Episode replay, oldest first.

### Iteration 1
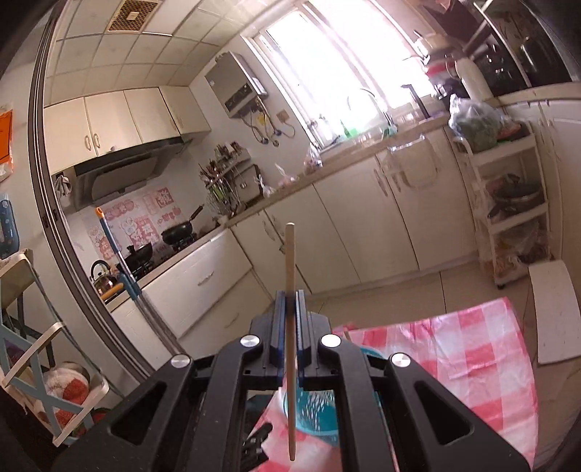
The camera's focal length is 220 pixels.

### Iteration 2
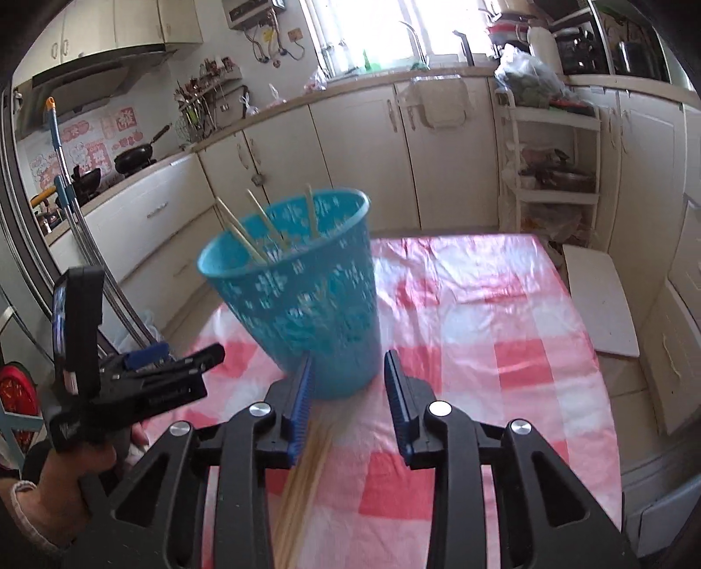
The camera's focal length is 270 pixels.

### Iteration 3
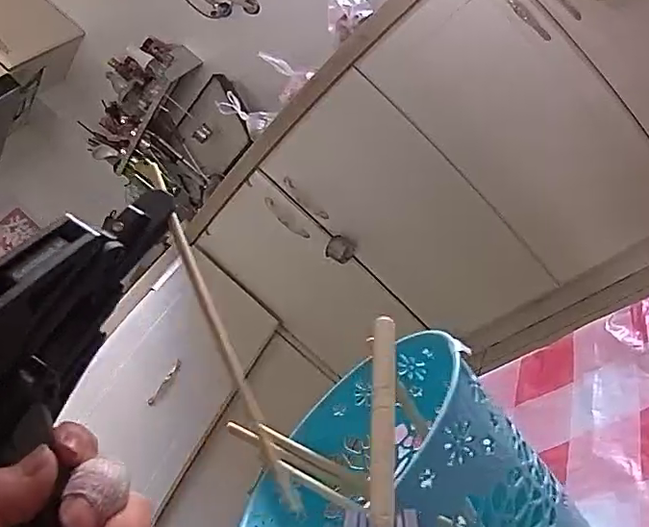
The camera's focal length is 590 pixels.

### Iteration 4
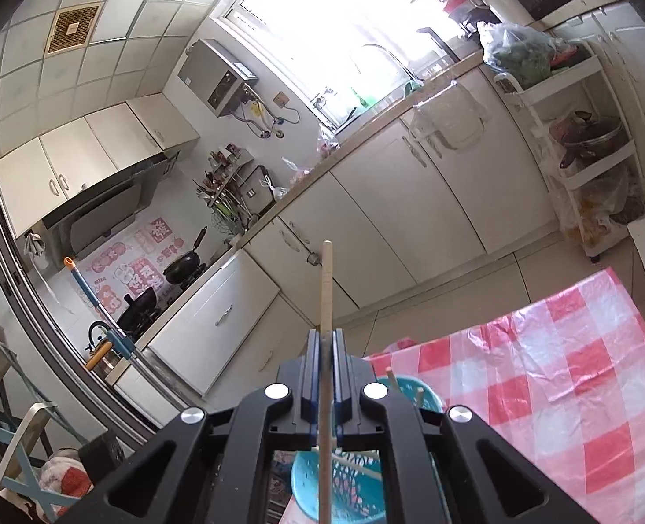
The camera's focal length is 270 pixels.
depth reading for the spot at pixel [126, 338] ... 507 mm.
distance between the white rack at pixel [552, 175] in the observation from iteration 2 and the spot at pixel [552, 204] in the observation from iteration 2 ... 191 mm.
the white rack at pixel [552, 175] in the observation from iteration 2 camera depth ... 638 mm.
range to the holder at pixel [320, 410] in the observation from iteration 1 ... 249 mm.
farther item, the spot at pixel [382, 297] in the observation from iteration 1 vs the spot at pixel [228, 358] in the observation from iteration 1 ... The spot at pixel [382, 297] in the observation from iteration 1.
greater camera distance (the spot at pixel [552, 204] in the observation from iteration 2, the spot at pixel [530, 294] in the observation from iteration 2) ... The spot at pixel [552, 204] in the observation from iteration 2.
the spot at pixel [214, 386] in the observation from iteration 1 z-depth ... 55 mm.
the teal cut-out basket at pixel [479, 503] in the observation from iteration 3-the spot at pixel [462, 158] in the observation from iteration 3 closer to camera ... The teal cut-out basket at pixel [479, 503] in the observation from iteration 3.
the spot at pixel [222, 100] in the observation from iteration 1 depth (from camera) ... 1494 mm.
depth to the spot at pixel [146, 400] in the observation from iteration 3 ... 1304 mm.
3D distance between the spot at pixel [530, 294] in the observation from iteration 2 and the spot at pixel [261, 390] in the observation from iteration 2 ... 328 mm.
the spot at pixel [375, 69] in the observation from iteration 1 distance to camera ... 1149 mm.
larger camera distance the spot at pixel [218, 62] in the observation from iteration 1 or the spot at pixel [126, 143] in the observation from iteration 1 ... The spot at pixel [218, 62] in the observation from iteration 1.
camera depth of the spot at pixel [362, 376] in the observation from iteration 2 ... 233 mm.
